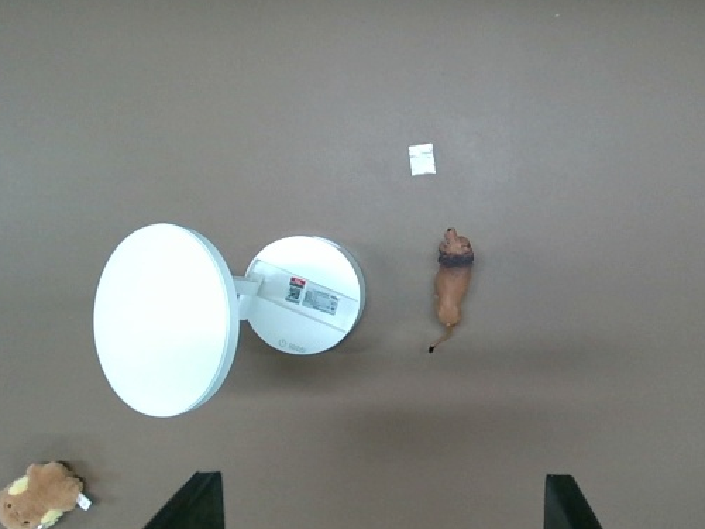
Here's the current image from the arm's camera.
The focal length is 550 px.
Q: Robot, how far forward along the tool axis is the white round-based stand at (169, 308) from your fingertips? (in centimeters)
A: 16.0 cm
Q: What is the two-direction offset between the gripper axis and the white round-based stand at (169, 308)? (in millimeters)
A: 138 mm to the left / 32 mm up
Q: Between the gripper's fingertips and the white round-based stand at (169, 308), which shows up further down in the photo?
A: the gripper's fingertips
